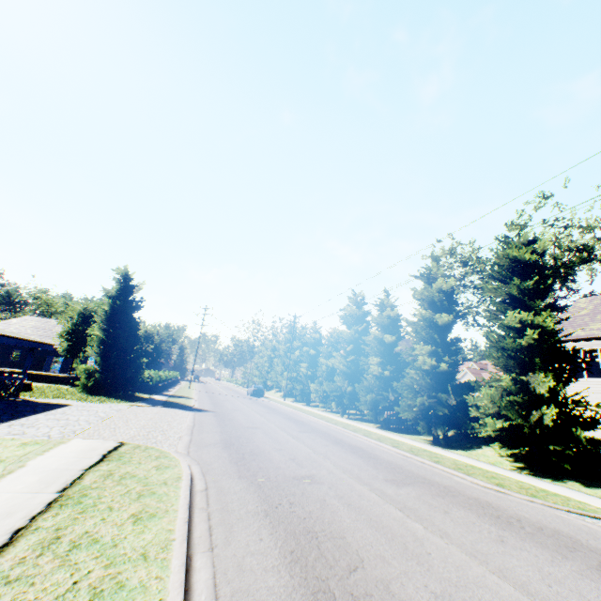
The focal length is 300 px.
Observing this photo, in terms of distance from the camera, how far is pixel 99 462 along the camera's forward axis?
275 inches

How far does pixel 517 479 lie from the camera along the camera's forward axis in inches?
412

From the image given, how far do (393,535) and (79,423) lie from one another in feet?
38.8

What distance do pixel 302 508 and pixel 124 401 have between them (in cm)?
1741

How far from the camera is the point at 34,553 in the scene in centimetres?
354

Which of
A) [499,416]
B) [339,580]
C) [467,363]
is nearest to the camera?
[339,580]

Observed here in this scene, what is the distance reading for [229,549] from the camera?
169 inches

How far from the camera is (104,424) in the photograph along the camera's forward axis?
11602 millimetres

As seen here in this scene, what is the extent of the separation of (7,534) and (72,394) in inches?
732

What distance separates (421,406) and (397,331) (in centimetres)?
744

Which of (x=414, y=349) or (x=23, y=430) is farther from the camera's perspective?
(x=414, y=349)

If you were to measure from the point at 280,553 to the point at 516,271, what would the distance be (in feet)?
52.1

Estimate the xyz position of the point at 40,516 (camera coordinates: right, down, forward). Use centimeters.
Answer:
(-378, 313, 437)

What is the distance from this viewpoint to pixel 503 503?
7809 millimetres

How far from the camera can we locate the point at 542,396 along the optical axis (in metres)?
12.1

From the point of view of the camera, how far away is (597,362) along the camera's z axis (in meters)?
23.1

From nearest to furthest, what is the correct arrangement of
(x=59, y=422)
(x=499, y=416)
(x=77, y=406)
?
(x=59, y=422) → (x=499, y=416) → (x=77, y=406)

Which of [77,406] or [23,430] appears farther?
[77,406]

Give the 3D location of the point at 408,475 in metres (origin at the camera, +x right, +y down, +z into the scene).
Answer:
(3.47, 5.60, 9.60)

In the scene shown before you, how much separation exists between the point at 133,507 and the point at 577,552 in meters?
7.93

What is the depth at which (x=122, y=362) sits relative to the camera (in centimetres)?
2275

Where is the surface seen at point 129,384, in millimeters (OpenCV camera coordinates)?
(-12716, 6236, 22297)

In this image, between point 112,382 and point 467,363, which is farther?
point 467,363
